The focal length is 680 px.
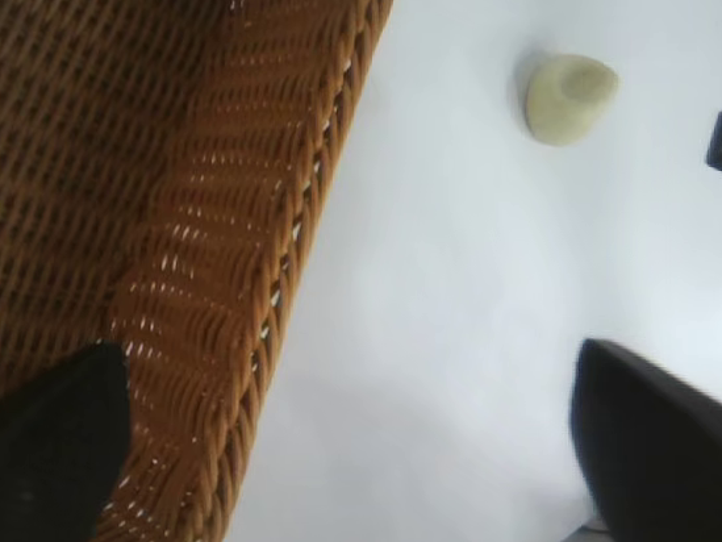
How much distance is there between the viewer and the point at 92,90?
0.858 feet

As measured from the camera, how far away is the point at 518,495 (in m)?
0.482

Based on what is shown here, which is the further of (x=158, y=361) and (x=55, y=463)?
(x=158, y=361)

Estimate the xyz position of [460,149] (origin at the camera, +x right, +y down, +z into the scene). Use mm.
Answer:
(62, -75, 418)

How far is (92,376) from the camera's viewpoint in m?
0.107

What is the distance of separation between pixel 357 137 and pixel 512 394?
215mm

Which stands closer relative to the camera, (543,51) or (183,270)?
(183,270)

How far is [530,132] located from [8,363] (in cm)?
34.3

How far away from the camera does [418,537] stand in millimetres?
422

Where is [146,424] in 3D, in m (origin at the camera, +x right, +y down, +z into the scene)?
(-0.077, 0.055, 0.248)

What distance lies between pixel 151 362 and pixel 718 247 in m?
0.579

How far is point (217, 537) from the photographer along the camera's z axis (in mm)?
214

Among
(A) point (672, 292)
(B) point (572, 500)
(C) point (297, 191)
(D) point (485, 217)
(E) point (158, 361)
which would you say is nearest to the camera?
(C) point (297, 191)

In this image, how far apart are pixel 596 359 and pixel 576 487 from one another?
1.490 feet

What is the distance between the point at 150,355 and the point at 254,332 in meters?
0.062

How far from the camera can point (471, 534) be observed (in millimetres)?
453

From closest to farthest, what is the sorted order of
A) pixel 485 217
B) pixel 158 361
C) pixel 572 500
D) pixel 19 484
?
pixel 19 484
pixel 158 361
pixel 485 217
pixel 572 500

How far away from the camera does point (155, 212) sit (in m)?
0.275

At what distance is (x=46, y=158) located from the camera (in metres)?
0.253

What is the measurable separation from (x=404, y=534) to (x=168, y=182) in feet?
0.851

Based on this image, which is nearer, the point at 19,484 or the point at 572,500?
the point at 19,484

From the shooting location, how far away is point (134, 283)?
0.272m

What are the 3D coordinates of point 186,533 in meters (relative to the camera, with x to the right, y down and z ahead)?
(-0.053, 0.080, 0.211)
